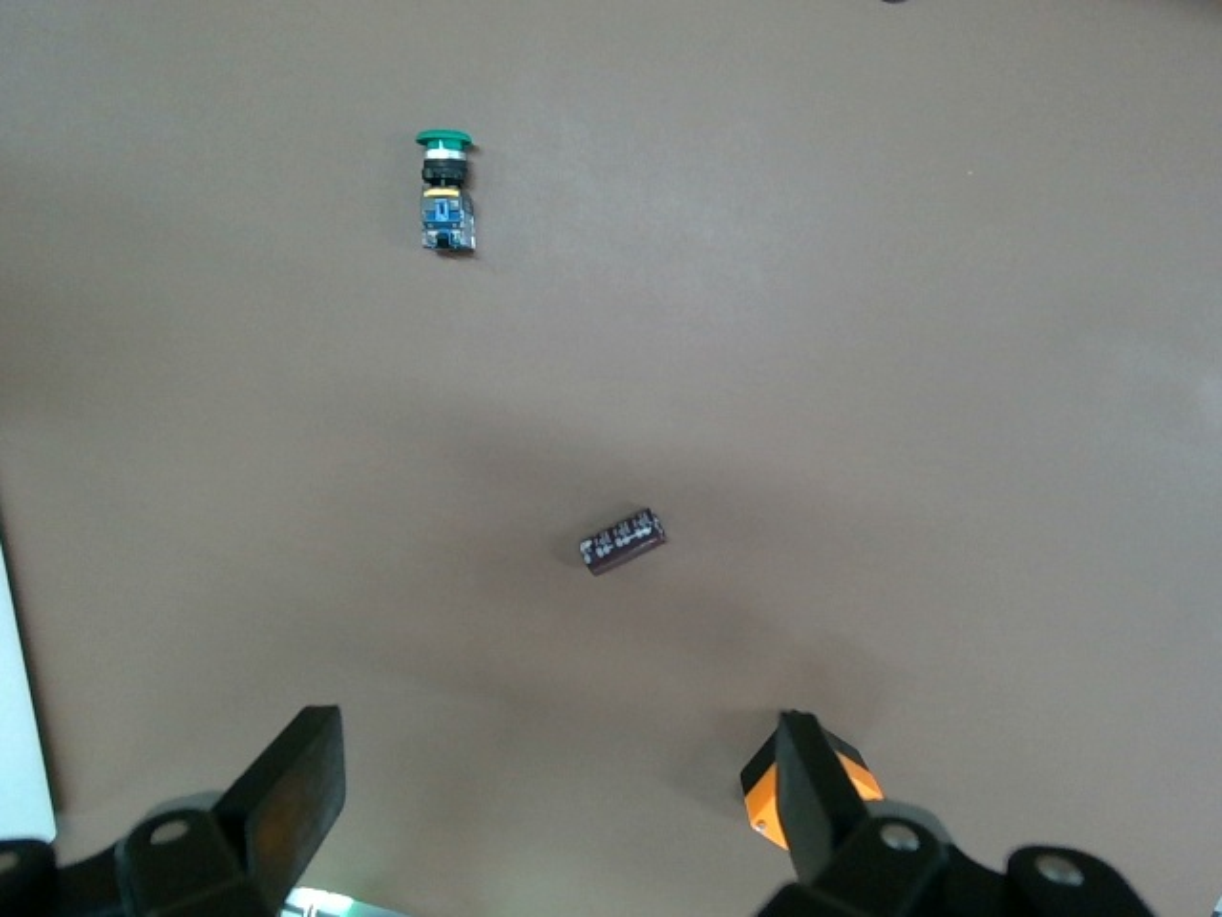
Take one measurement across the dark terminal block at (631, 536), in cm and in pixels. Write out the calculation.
True size ~ 6.5 cm
Edges: (583, 560), (660, 522)
Size in the image = sqrt((660 - 583)**2 + (560 - 522)**2) = 86 px
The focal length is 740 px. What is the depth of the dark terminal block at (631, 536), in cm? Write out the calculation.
Distance from the camera = focal length * true size / size in the image = 740 * 6.5 / 86 = 55.9 cm
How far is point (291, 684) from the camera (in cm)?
61.4
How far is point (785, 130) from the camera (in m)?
0.522
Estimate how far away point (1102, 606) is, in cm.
58.8
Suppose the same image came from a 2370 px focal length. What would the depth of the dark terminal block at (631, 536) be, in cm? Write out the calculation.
Distance from the camera = focal length * true size / size in the image = 2370 * 6.5 / 86 = 179.1 cm
